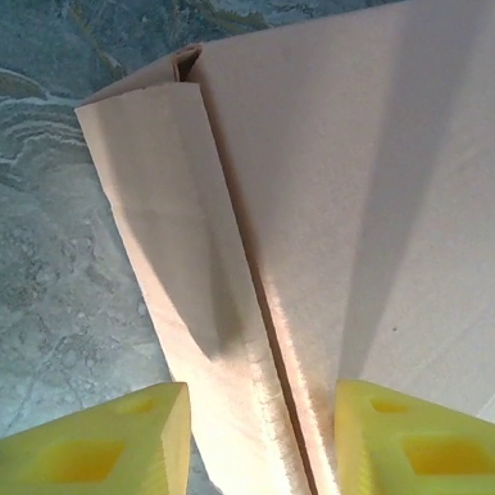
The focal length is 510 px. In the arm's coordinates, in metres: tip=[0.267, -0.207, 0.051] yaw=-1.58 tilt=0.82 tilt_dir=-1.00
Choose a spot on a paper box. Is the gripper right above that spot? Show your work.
Paper box: pixel (346, 194)
Spot straight below the gripper: (259, 409)
Offset right in the picture: about 0.016 m
Offset up in the picture: about 0.039 m
Picture right, in the arm's axes = (cos(yaw), sin(yaw)) = (cos(-1.58), sin(-1.58)) = (-0.009, -1.000)
Picture up, in the arm's axes = (-sin(yaw), cos(yaw)) = (1.000, -0.009)
Move = offset right * picture right + offset up * picture up = 0.016 * (-0.009, -1.000) + 0.039 * (1.000, -0.009) = (0.039, -0.016) m
Goal = tip + move = (0.267, -0.207) + (0.039, -0.016) = (0.306, -0.223) m
Distance to move = sqrt(0.039^2 + (-0.016)^2) = 0.042 m
Lined up (within 0.02 m)? 0.042 >= 0.02, so no
